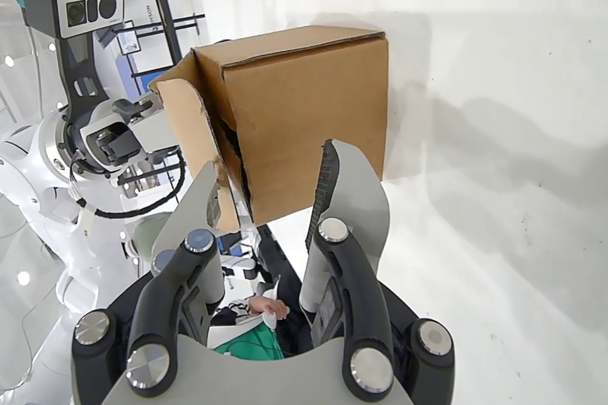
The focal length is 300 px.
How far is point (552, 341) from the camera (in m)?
0.099
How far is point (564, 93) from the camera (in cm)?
7.6
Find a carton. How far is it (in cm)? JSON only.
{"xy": [257, 105], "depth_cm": 12.6}
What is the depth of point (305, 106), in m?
0.135
